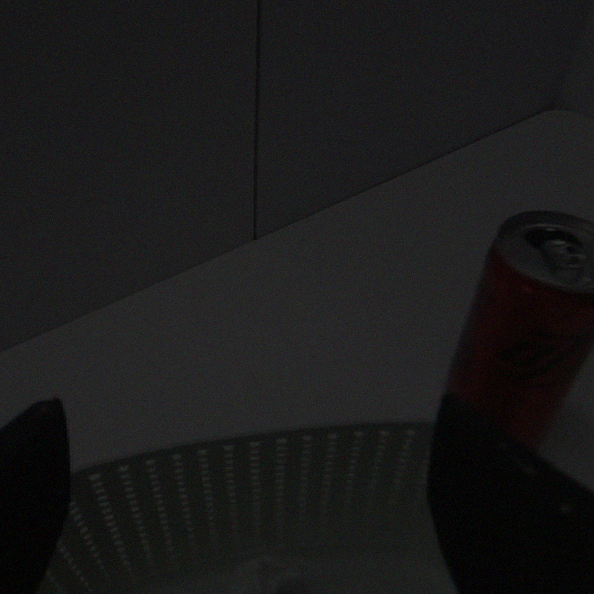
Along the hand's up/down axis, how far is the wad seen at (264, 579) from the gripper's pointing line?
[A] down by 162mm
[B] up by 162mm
[A]
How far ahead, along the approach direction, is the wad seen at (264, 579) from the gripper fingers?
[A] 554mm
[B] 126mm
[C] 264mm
[B]
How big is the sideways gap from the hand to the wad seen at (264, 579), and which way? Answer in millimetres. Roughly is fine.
right by 10mm
